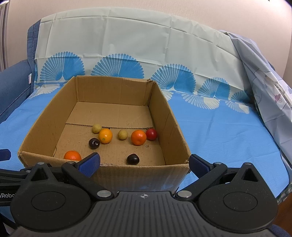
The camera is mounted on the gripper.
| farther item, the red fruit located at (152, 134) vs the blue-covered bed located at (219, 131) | blue-covered bed |
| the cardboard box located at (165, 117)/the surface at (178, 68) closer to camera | cardboard box located at (165, 117) |
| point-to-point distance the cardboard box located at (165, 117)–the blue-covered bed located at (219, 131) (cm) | 29.3 |
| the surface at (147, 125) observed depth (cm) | 40.5 |
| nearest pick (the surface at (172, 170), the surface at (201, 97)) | surface at (172, 170) |
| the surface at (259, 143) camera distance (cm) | 45.7 |
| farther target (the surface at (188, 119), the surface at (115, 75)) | surface at (115, 75) |
